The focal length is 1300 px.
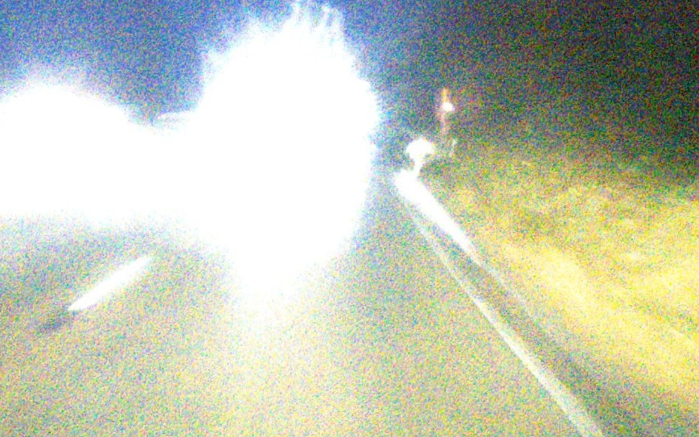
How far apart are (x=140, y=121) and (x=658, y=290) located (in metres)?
24.7

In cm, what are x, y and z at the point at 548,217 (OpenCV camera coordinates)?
(263, -2, 1717)

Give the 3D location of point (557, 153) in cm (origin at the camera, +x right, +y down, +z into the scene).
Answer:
(328, -98, 2048)

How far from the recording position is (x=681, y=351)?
7642mm

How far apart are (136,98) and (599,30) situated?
14.5m

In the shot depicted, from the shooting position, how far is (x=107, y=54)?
33.3m

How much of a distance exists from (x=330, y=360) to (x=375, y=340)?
2.96 ft

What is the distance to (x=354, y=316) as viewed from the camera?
1064 centimetres

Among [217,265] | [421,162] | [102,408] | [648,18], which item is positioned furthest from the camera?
[421,162]

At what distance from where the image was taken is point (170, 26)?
1322 inches

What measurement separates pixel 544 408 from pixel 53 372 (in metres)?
2.99

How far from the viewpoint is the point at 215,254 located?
15.1m

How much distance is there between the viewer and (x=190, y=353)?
28.7ft

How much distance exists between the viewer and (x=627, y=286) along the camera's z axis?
10.4 m

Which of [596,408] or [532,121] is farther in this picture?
[532,121]

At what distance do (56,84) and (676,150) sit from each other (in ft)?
72.6

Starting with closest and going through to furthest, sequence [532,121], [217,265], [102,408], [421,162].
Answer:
[102,408] → [217,265] → [532,121] → [421,162]

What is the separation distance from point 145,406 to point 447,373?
201 cm

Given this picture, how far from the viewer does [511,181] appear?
22.1 m

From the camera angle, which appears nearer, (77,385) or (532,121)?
(77,385)

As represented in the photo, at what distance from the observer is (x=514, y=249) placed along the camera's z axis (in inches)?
496

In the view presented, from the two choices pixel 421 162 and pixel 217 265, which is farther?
pixel 421 162

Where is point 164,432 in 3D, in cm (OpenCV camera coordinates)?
(-93, 102, 663)
